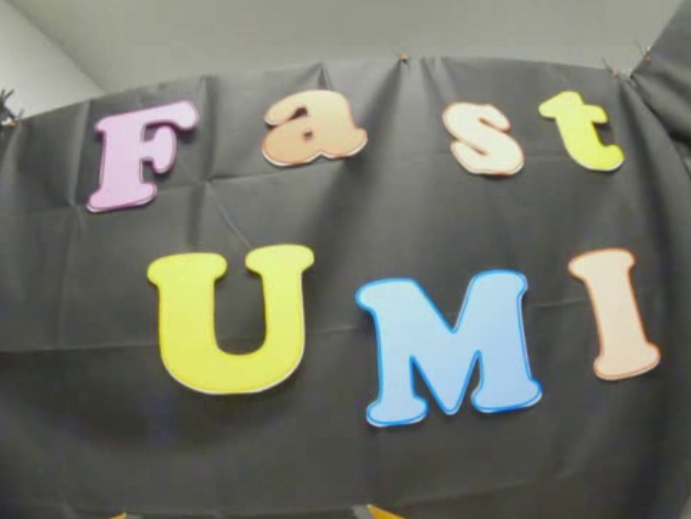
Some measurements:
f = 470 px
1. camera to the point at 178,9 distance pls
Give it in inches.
85.1 in.
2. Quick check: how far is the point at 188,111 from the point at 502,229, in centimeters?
84.5 cm.
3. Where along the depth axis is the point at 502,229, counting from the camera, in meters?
0.927 m.
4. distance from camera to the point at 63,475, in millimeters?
748 mm.
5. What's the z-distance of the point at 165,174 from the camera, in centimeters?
105.5 cm.
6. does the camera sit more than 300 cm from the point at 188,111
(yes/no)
No.
